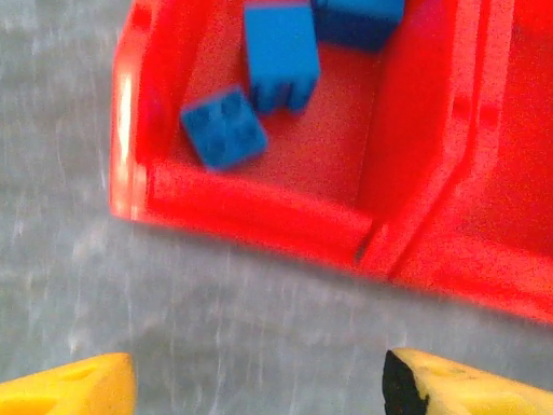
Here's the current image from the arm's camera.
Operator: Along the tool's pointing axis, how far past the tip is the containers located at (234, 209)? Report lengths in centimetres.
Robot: 8.5 centimetres.
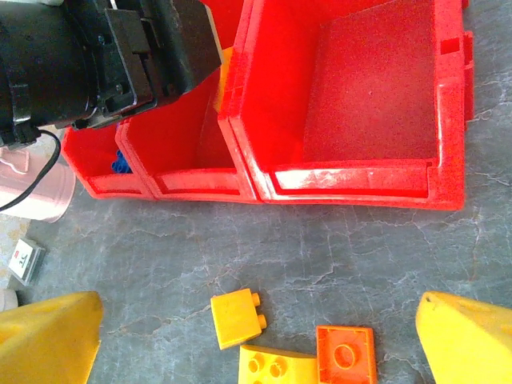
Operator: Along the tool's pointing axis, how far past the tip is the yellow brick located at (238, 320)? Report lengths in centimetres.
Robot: 8.5 centimetres.
